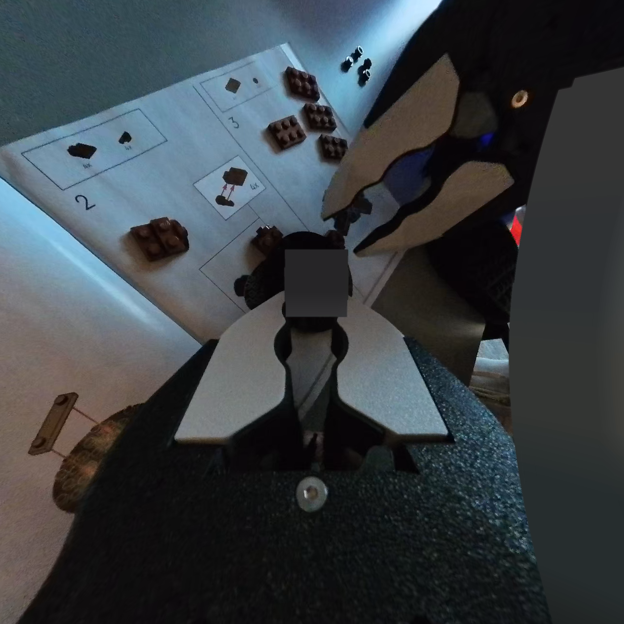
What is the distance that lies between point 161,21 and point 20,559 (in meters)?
0.245

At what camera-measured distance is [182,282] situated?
129mm

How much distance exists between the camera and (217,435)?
64 millimetres

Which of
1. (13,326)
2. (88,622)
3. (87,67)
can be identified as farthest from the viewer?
(87,67)

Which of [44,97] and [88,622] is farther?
[44,97]

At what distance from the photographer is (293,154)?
178 mm

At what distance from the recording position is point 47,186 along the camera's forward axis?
106 mm

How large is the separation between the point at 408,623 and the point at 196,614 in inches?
1.17

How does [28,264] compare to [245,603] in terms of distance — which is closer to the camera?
[245,603]

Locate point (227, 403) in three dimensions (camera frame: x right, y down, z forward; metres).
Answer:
(-0.023, 0.025, 0.072)

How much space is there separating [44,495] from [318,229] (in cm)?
18.0

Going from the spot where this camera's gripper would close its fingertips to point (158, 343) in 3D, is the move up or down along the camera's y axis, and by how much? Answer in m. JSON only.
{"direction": "down", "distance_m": 0.023}

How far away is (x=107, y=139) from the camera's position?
120 mm

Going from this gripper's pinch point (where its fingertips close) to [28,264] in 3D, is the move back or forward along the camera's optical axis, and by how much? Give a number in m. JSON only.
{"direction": "back", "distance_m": 0.050}

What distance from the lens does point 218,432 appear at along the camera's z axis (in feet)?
0.213

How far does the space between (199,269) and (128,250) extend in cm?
3.0

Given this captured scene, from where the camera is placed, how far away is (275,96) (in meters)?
0.176

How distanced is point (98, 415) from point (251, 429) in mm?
76

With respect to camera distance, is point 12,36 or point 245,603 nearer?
point 245,603

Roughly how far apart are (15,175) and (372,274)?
19.5cm

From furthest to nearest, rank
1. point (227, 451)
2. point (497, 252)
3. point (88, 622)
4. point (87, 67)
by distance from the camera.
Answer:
point (497, 252) > point (87, 67) > point (227, 451) > point (88, 622)

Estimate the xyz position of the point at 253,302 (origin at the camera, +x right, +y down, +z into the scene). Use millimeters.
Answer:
(-33, -6, 147)

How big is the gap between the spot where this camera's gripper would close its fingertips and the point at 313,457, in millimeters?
97

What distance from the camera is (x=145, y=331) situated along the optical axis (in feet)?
0.376

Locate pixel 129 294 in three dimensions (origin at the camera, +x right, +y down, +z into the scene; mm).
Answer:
(-80, -8, 115)

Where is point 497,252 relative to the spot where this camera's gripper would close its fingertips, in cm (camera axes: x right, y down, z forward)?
(20.9, -5.9, 15.2)

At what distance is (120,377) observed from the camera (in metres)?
0.105
